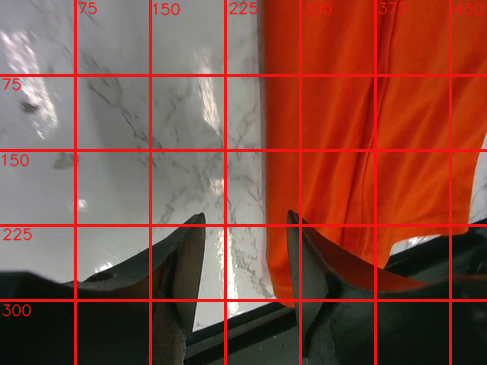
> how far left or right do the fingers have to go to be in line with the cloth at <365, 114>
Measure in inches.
2.8in right
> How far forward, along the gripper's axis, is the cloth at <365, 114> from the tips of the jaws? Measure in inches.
~2.5in
